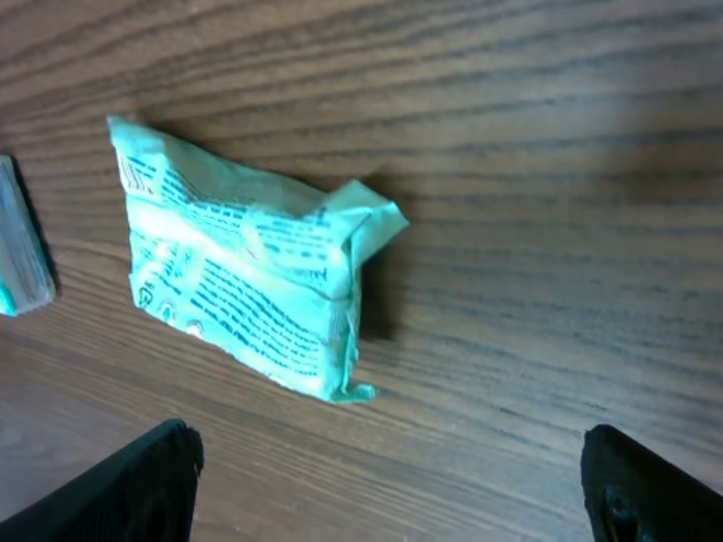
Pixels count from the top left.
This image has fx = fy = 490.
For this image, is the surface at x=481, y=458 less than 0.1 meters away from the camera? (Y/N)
N
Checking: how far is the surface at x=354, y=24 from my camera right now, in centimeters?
Around 14.1 centimeters.
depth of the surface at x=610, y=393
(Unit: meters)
Looks like 0.144 meters.
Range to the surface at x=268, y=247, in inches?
Approximately 5.6 inches.
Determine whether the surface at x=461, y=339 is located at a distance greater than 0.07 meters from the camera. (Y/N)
Y
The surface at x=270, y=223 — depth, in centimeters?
13.9 centimeters.
